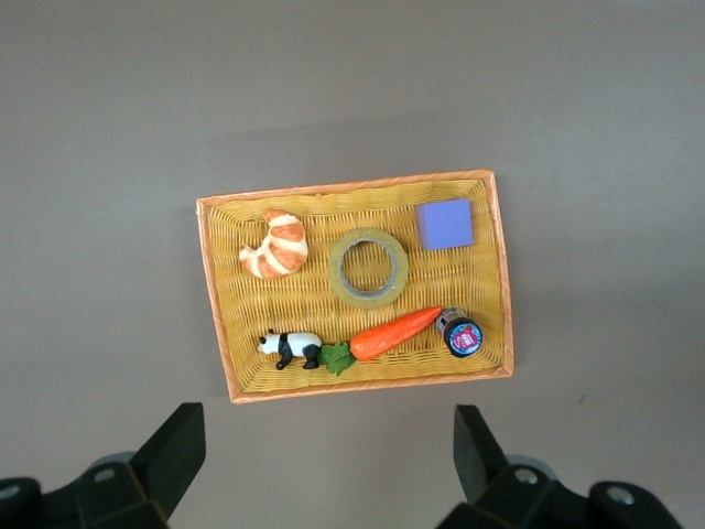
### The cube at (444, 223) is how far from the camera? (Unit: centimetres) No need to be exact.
56 cm.

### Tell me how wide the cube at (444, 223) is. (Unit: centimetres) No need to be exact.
7 cm.

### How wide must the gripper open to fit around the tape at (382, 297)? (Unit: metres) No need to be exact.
0.11 m.

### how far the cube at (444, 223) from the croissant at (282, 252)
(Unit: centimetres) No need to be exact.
22 cm.

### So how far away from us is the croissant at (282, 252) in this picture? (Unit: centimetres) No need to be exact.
58 cm.

